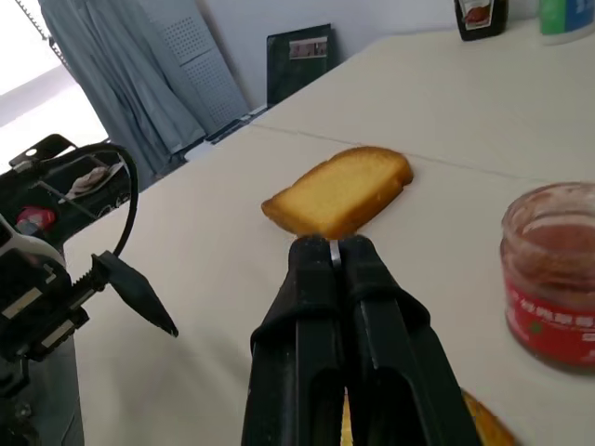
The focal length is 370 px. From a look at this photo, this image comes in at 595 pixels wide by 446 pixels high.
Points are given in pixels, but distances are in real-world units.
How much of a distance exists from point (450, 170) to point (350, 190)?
95mm

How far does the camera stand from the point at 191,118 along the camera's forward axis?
133.2 cm

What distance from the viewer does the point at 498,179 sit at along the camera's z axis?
0.31m

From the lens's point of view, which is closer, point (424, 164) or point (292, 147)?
point (424, 164)

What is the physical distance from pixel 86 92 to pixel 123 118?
0.422 ft

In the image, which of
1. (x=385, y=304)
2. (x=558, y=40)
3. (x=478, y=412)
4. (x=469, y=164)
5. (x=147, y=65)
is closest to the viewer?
(x=385, y=304)

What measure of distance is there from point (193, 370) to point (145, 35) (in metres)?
1.27

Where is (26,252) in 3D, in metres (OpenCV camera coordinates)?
(-0.136, 0.015, 0.186)

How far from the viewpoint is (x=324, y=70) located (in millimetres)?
939

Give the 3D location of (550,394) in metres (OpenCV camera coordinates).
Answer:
(0.128, 0.085, 0.180)

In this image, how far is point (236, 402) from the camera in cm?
24.1

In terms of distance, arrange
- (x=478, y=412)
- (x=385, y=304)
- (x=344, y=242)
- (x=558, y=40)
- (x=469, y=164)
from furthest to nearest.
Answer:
1. (x=558, y=40)
2. (x=469, y=164)
3. (x=478, y=412)
4. (x=344, y=242)
5. (x=385, y=304)

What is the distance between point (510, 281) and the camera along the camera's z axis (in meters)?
0.18

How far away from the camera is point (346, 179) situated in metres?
0.36

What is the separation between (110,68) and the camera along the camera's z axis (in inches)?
46.69

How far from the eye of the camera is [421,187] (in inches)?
13.48

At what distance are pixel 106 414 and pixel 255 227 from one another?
0.21 metres

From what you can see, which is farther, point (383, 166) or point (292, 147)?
point (292, 147)

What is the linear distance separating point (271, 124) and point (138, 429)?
0.51m

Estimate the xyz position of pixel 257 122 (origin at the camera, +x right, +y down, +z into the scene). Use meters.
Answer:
(-0.065, -0.189, 0.685)

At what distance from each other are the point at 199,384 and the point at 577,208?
0.25m

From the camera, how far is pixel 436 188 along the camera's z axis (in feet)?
1.09
